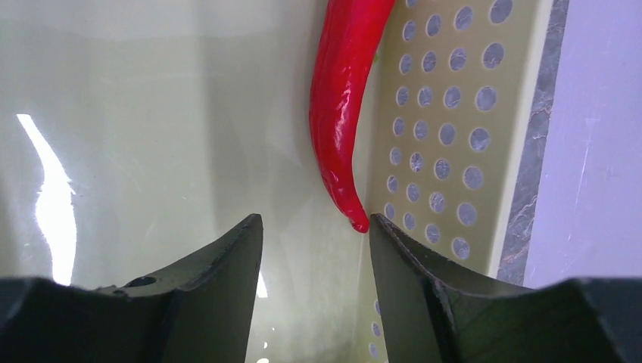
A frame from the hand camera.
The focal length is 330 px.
The estimated depth of the red chili from the camera is five inches.
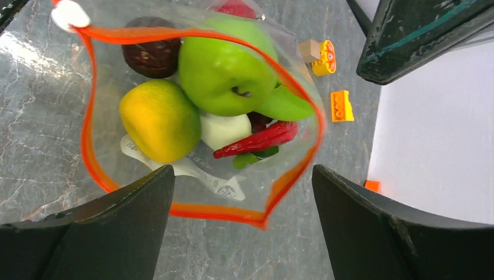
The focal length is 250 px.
The estimated depth of the yellow fruit from the camera is eight inches.
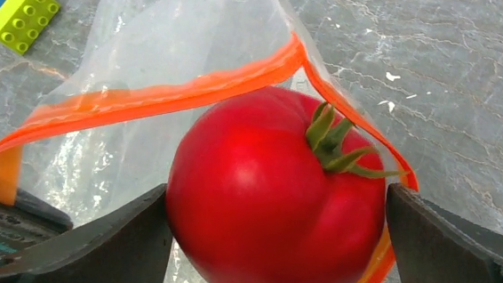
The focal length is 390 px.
The estimated depth of the red tomato from the camera is four inches.
